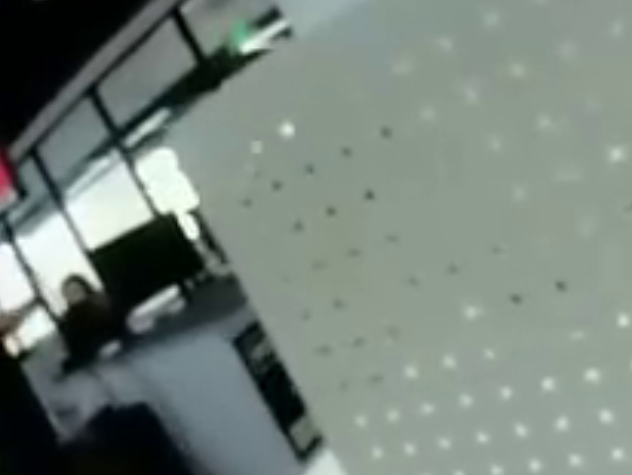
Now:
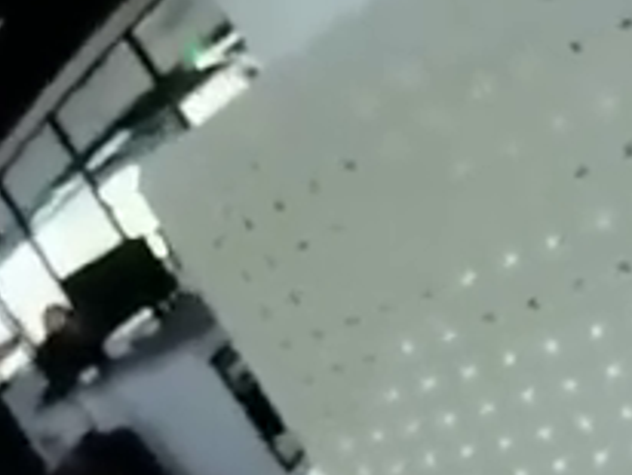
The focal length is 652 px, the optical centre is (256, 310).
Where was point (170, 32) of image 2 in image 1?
[216, 14]
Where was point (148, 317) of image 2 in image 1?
[174, 294]
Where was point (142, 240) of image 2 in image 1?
[174, 217]
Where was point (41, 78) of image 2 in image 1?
[85, 50]
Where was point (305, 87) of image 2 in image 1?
[340, 51]
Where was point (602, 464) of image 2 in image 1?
[619, 461]
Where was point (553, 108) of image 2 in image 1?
[592, 88]
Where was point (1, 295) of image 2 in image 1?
[29, 264]
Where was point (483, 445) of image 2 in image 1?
[499, 432]
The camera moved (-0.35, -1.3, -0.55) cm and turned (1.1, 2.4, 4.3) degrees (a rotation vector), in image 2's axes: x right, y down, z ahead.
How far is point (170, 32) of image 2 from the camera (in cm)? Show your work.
Same point in image 1: (216, 14)
Lens distortion: too large to triangulate
Depth by eye ≈ 372.2 cm
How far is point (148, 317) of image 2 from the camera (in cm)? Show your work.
Same point in image 1: (174, 294)
Lens distortion: small
With the camera's turn undone = (174, 294) rotated by (-1.1, -2.4, -4.3) degrees = (146, 314)
Shift in y = 314 − 317 = -3 px, too small to triangulate
Depth by eye ≈ 301.4 cm
